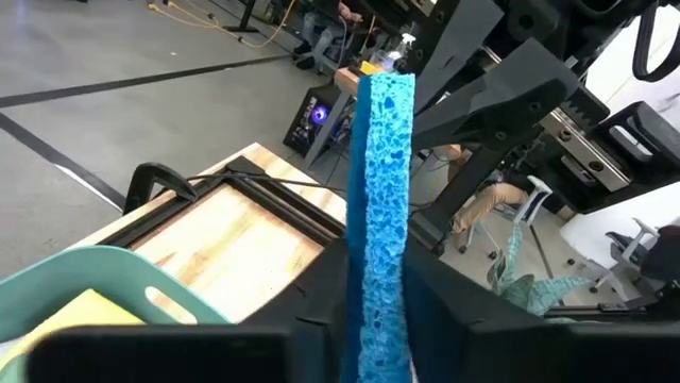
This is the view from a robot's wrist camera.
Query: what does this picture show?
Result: A gripper's view of a blue sponge held up in a workshop or lab-like space, with a wooden tabletop and a green-teal container nearby.
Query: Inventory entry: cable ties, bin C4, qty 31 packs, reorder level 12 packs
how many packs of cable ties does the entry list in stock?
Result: The entry lists 31 packs of cable ties.
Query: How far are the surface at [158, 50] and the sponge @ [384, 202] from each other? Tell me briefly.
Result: Roughly 3.59 metres in a straight line.
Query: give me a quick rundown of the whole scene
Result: A blue sponge is held upright between the dark gripper jaws, above a light wood tabletop with a black frame on it. A green-teal container with something yellow inside is at the lower left. Behind that are a grey floor with dark lines, office chairs, black robot hardware and people partly in view.
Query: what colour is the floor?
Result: The floor is grey.
